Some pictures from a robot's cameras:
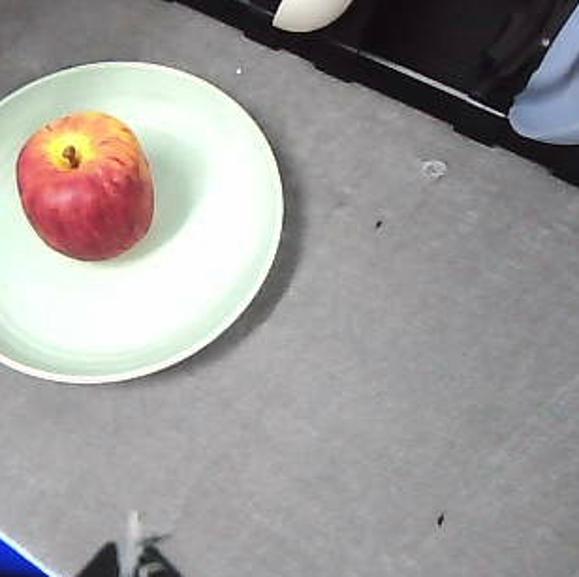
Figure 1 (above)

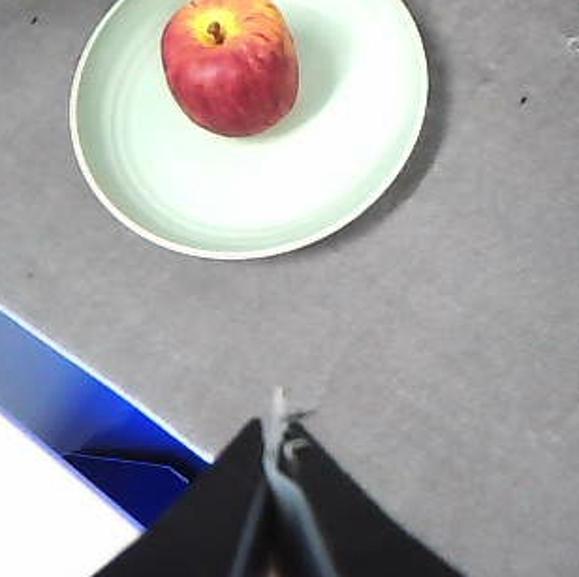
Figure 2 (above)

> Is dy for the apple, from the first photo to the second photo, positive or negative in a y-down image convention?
negative
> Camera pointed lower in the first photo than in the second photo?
no
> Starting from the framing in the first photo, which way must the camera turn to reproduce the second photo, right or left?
left
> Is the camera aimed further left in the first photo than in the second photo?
no
